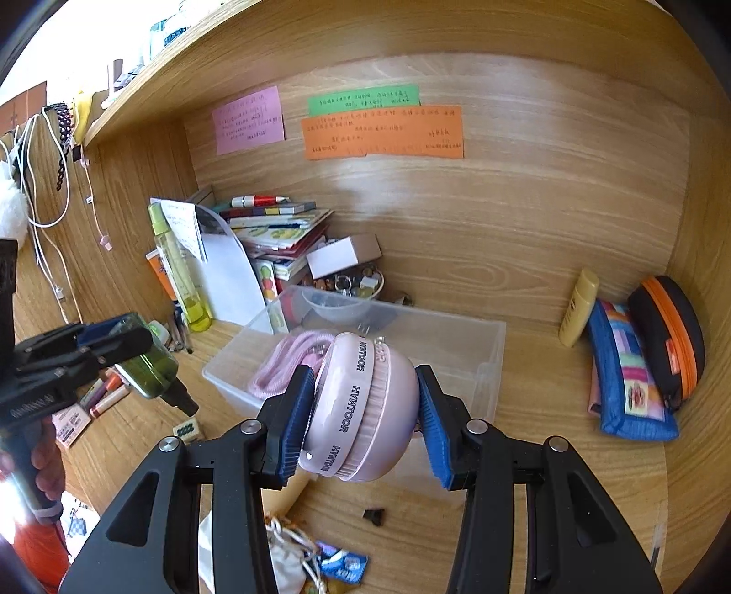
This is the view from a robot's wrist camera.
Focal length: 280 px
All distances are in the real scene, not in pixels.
The spot at (402,513) and the spot at (266,104) sit about 19.9 in from each other.
From where the picture was taken, the spot at (472,270) is about 13.9 in away.
The spot at (266,104) has a depth from the camera of 12.3 in.
The spot at (326,211) sits 14.7 in from the camera.
The range from the camera to the spot at (159,269) is 15.3 in.
The straight-line distance between the spot at (522,167) and the spot at (472,270) is 6.0 in.
